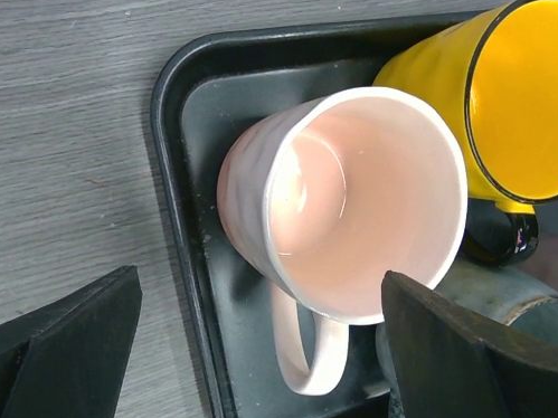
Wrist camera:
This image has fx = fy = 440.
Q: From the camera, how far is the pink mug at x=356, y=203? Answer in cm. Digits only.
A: 23.6
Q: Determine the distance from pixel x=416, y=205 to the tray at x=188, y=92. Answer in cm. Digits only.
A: 12.1
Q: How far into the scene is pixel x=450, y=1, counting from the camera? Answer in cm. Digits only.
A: 27.1
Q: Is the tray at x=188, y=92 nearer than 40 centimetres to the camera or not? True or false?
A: True.
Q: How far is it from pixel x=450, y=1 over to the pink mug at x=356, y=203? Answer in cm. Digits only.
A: 14.2
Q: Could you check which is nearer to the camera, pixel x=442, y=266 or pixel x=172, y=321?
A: pixel x=442, y=266
